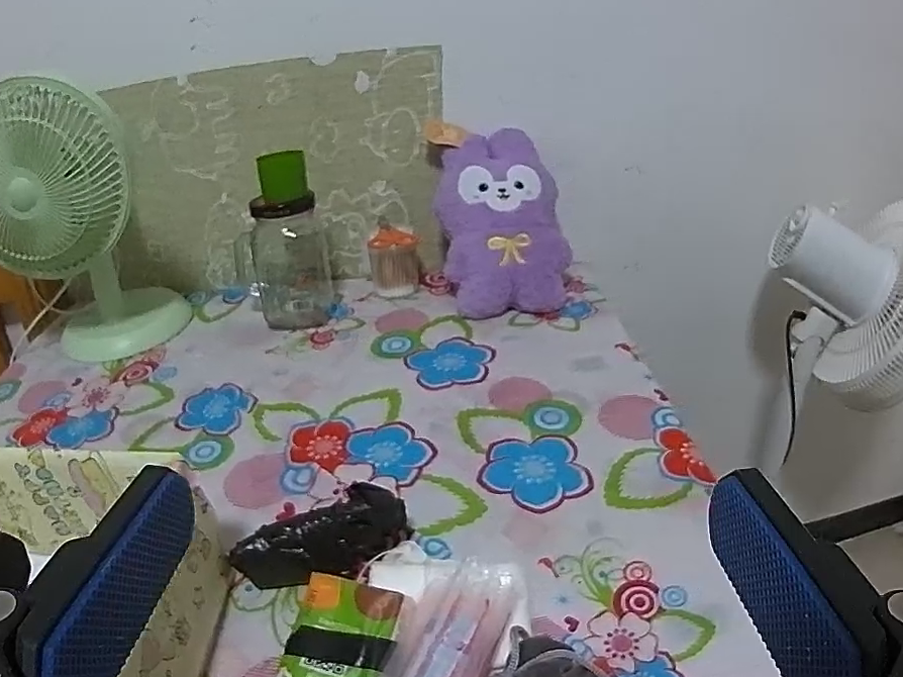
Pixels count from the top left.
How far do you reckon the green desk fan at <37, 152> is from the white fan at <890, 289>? About 951 millimetres
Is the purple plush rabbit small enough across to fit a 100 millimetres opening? No
